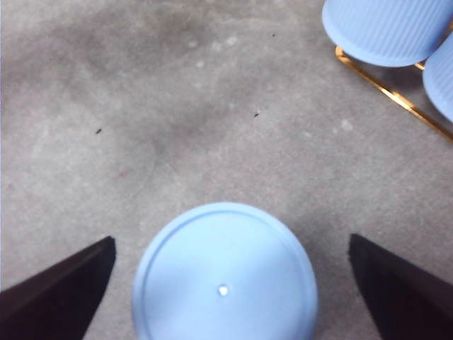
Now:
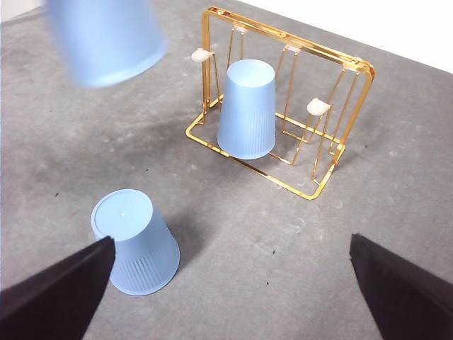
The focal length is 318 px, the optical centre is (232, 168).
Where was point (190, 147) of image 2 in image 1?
[340, 83]
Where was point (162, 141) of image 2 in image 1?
[290, 61]
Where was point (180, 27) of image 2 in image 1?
out of view
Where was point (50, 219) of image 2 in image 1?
[82, 177]
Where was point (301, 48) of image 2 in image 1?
out of view
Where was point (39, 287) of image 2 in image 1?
on the gripper
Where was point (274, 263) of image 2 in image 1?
out of view
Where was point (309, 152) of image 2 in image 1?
out of view
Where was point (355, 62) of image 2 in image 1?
out of view
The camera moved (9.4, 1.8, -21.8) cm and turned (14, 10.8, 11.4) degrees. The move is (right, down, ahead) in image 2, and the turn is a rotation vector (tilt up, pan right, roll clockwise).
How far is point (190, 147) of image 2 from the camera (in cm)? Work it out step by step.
Match in image 1: (340, 83)
Lens distortion: small
Without the rotation = (340, 83) rotated by (-14, -10.8, -11.4) degrees = (264, 152)
Shift in x = 264 − 190 = 74 px
Pixels from centre = 264 − 232 = 32 px
Depth = (focal length × move right − pixels from centre × move ahead) ÷ shift = (318 × 9.4 − 32 × (-21.8)) ÷ 74 = (2989.2 − (-697.6)) ÷ 74 = 3686.8 ÷ 74 = 49.8 cm
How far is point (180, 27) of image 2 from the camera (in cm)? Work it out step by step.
Match in image 1: out of view, so can't triangulate
Depth ≈ 72.1 cm
